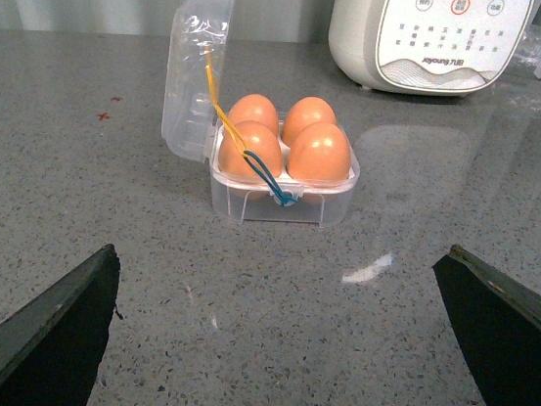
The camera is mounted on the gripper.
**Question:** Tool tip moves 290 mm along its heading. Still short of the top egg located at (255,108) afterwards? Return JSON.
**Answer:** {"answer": false}

